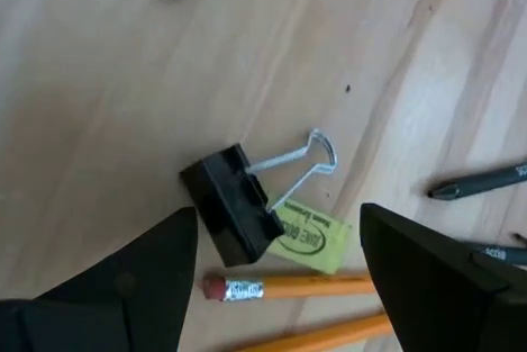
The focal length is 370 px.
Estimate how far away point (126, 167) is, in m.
0.102
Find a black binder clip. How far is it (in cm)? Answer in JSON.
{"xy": [234, 205], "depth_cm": 10.1}
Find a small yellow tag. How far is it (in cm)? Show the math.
Pixel: (307, 238)
Endpoints: (299, 263), (318, 211)
Apparent size = √((318 - 299)² + (263 - 211)²) = 55 px
Physical size ≈ 2.0 cm
Depth = focal length × physical size / apparent size = 370 × 2.0 / 55 = 13.5 cm
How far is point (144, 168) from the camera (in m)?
0.104
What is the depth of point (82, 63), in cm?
9.5
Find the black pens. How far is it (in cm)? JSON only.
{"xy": [509, 176], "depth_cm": 18.0}
